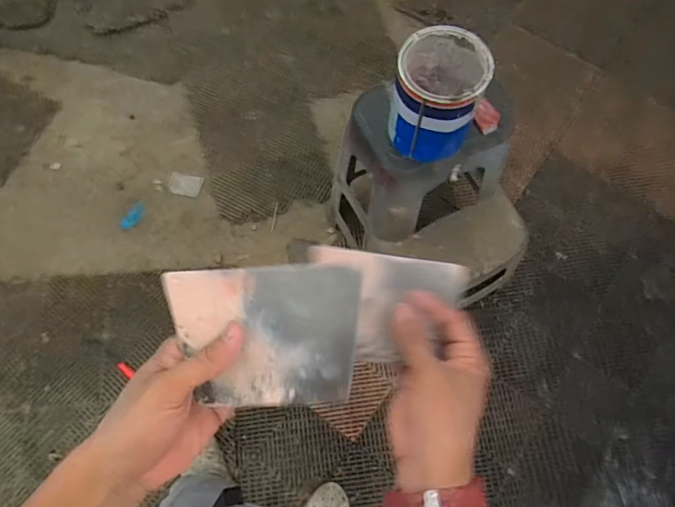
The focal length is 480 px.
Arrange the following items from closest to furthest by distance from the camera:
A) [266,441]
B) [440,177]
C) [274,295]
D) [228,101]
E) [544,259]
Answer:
[274,295] < [440,177] < [266,441] < [544,259] < [228,101]

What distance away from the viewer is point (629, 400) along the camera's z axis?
1.432 m

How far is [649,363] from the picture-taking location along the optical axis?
4.829ft

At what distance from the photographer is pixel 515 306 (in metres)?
1.503

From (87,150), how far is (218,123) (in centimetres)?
47.3

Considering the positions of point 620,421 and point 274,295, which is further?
point 620,421

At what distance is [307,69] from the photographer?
173.8 centimetres

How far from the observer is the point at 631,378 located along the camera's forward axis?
1.459 m

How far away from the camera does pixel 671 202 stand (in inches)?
66.10

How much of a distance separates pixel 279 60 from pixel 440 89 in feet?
2.980

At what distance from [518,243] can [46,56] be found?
1.809 meters

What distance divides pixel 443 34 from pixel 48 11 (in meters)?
1.876

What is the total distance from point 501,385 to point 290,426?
2.096 feet

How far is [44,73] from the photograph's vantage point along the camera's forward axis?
1.804m

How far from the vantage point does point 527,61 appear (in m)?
1.639

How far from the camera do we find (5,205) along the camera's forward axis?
5.152 feet

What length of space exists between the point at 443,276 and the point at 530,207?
4.310 ft

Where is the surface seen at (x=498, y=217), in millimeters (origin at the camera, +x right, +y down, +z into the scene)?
(416, -93, 1235)

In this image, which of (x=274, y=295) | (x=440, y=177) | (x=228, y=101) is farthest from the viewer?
(x=228, y=101)

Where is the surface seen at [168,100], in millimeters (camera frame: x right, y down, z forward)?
(-660, -597, 1867)

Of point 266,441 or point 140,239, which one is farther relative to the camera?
point 140,239

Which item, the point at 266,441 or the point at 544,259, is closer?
the point at 266,441

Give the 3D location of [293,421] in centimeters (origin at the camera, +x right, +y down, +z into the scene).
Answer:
(-12.7, 49.1, 139.0)
